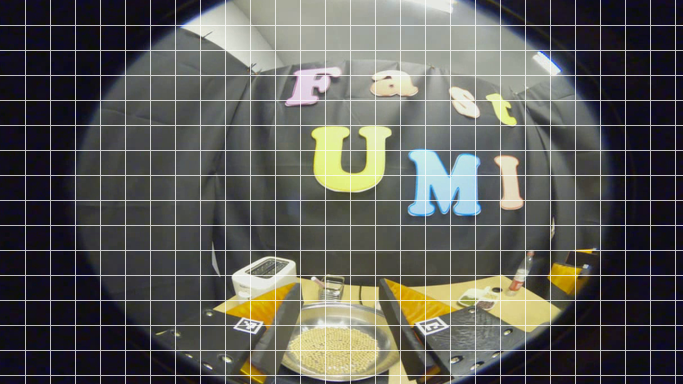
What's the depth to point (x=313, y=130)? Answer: 78.7 centimeters
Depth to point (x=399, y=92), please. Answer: 77.2 centimeters
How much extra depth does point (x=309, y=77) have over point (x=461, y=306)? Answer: 42.9 centimeters
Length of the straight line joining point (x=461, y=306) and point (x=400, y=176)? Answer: 65.7 centimeters
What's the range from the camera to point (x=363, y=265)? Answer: 71.8 centimeters
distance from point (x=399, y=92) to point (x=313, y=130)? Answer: 50.9 centimeters
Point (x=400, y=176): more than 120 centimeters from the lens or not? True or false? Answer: false
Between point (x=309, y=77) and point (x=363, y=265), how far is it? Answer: 117.5 centimeters
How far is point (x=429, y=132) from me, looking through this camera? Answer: 72.3 centimeters
